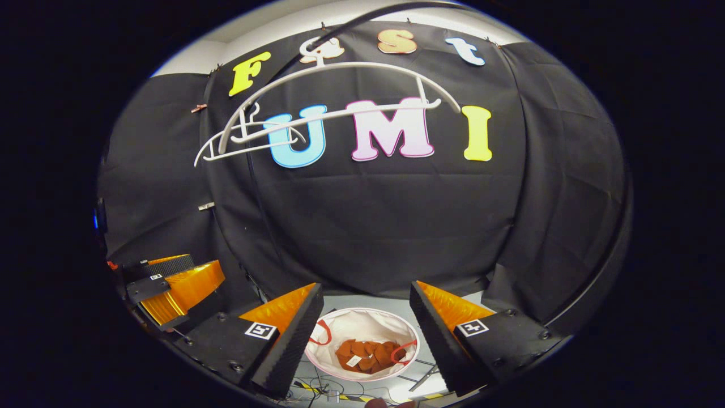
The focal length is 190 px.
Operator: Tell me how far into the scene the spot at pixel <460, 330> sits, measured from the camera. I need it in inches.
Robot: Its depth is about 2.4 in.
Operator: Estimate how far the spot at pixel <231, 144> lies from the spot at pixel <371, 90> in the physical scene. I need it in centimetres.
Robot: Looks like 74.7 cm.
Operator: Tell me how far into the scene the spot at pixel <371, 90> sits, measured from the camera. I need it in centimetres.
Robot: 62.8 cm, roughly.
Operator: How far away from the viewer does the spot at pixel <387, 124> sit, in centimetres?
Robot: Its depth is about 66.5 cm.
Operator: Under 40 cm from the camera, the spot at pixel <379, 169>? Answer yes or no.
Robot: No
